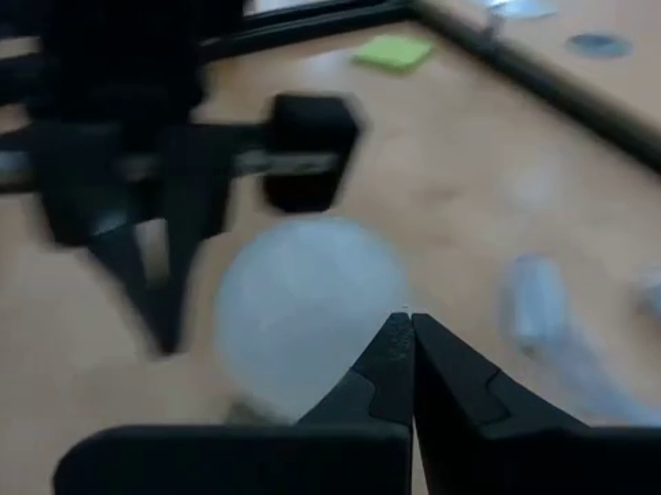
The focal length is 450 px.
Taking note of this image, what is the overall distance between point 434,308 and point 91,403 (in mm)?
212

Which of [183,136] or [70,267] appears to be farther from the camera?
[70,267]

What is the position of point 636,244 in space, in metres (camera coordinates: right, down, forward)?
(0.234, -0.003, 0.323)

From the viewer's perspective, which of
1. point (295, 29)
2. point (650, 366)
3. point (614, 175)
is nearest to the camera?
point (650, 366)

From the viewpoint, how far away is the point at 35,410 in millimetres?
265

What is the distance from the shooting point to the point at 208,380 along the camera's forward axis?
0.886 ft

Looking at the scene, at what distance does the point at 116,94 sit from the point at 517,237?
27.9cm

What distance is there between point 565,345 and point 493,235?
10.2 centimetres

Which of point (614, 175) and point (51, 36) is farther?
point (614, 175)

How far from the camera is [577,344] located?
0.27m

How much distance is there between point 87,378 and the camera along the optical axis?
27.6 cm

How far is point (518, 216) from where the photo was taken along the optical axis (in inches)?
13.78

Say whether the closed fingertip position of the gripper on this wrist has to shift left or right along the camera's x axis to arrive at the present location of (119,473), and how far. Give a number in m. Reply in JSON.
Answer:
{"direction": "left", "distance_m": 0.037}

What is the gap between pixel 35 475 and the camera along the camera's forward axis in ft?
0.79

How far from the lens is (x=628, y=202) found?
1.163 feet

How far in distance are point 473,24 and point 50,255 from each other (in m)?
0.58

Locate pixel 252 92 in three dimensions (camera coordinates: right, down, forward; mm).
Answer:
(-84, -171, 505)

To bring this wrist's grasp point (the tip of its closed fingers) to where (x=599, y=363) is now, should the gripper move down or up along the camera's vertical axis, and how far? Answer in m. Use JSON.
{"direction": "down", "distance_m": 0.052}

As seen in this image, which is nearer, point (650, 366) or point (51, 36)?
point (51, 36)

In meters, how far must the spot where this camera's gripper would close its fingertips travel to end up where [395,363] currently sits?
0.03

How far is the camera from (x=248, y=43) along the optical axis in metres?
0.57

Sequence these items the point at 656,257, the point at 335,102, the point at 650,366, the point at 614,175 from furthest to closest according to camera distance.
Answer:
the point at 614,175, the point at 656,257, the point at 650,366, the point at 335,102

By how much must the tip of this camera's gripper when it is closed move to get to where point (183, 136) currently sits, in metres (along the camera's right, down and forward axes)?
(-0.073, -0.060, 0.061)

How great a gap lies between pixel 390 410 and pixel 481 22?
0.68 metres

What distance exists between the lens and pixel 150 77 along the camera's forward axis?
0.18m

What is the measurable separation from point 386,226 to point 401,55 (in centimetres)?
29.2

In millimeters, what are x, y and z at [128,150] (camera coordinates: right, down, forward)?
(-76, -37, 176)
